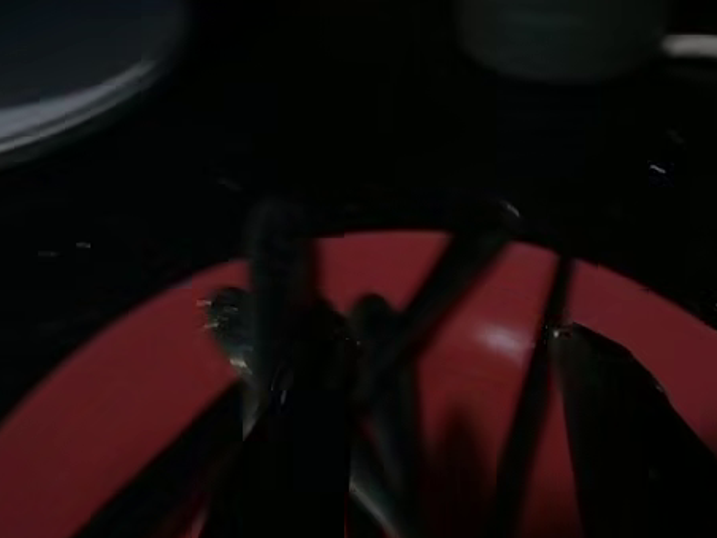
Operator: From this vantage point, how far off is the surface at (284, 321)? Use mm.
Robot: 186
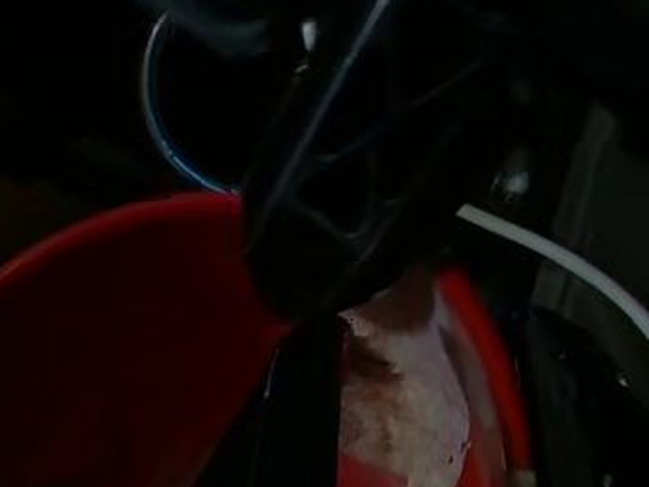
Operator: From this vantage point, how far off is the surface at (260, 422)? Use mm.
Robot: 81
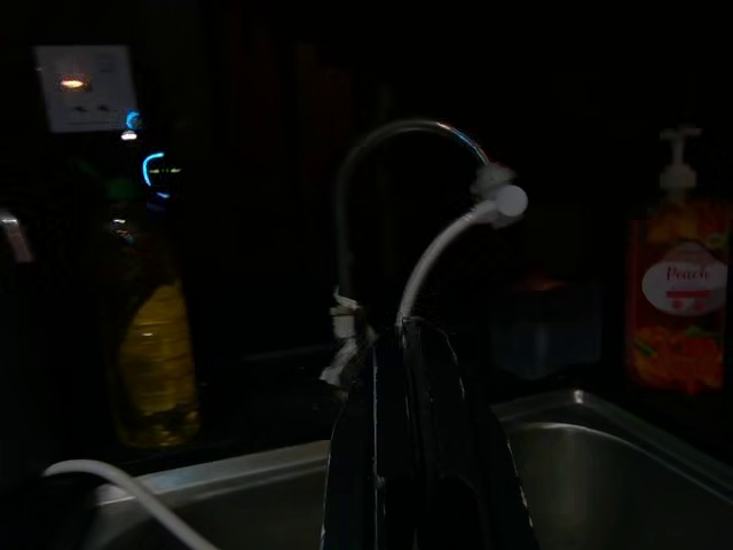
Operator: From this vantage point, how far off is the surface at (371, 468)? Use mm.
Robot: 65
